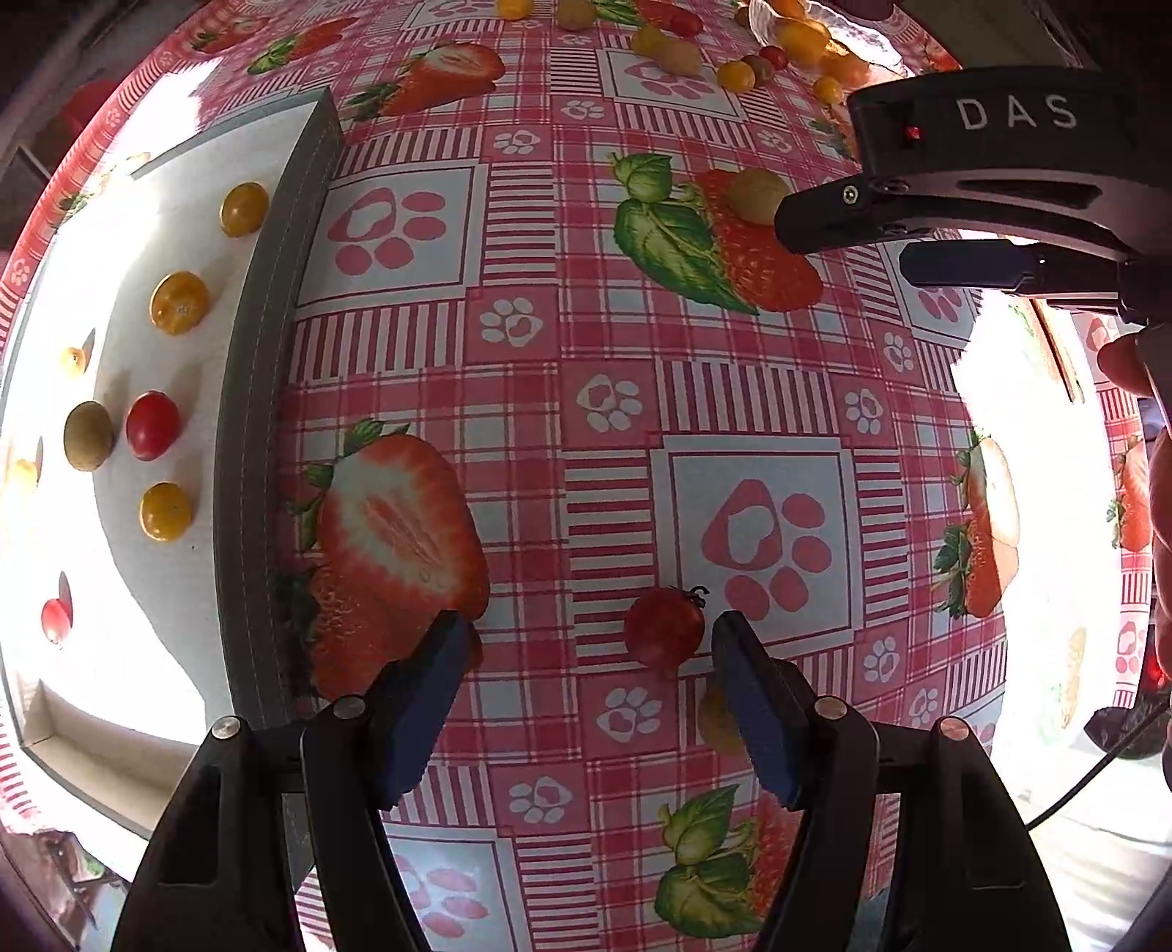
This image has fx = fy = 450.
**Question:** To grasp the red cherry tomato at 665,627, what opening width is needed?
**Answer:** about 2.2 cm

**Question:** What's the camera's distance to the red cherry tomato at 665,627?
**Answer:** about 11.3 cm

**Question:** depth of the yellowish fruit at 713,724
**Answer:** about 11.2 cm

